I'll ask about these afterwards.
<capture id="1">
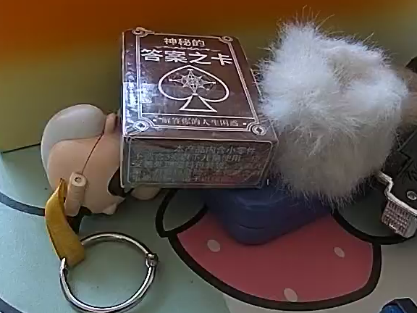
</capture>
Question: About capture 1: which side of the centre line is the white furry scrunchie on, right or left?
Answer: right

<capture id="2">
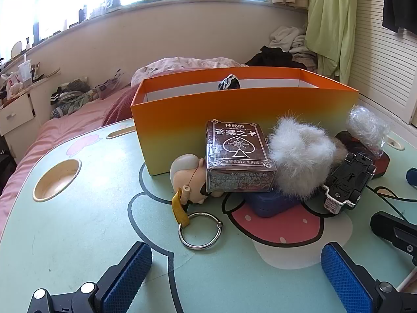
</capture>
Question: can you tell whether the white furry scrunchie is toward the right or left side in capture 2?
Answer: right

